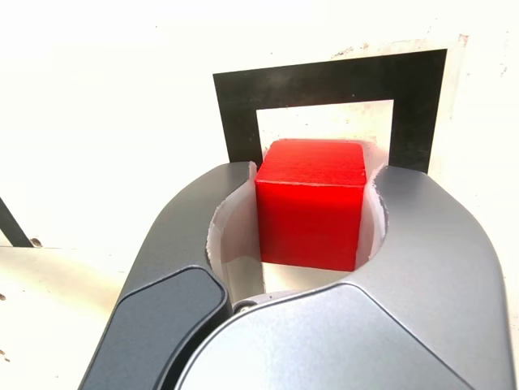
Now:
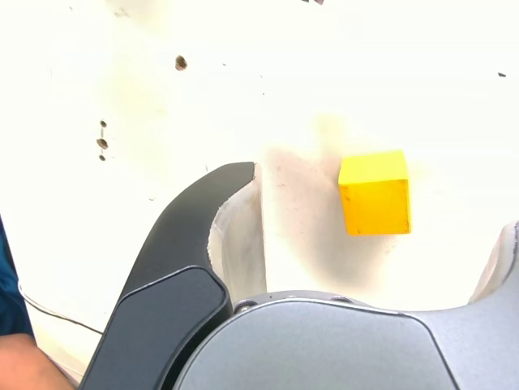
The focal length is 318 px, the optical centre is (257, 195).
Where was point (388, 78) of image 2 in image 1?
[115, 273]
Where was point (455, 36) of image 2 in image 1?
[126, 242]
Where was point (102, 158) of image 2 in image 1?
[7, 360]
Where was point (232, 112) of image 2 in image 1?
[53, 315]
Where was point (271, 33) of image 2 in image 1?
[32, 268]
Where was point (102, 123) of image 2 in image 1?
out of view
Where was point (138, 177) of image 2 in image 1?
[37, 365]
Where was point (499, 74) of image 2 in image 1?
hidden
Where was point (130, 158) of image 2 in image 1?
[22, 356]
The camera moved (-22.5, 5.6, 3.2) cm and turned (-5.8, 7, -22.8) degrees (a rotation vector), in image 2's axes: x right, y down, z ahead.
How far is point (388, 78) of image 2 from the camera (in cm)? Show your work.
In image 1: (115, 273)
Lens distortion: small
Corrected for the turn = (115, 273) rotated by (5.8, -7, 22.8) degrees = (54, 173)
Shift in x = 54 - 388 = -334 px
Pixels from centre = 54 - 257 = -203 px
Depth = (focal length × move right - pixels from centre × move ahead) / shift = (318 × (-22.5) - (-203) × 3.2) / (-334) = (-7155 - (-649.6)) / (-334) = -6505.4 / (-334) = 19.5 cm
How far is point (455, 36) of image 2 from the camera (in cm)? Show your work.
In image 1: (126, 242)
Lens distortion: small
Corrected for the turn = (126, 242) rotated by (5.8, -7, 22.8) degrees = (77, 147)
Shift in x = 77 - 455 = -378 px
Pixels from centre = 77 - 257 = -180 px
Depth = (focal length × move right - pixels from centre × move ahead) / shift = (318 × (-22.5) - (-180) × 3.2) / (-378) = (-7155 - (-576)) / (-378) = -6579 / (-378) = 17.4 cm
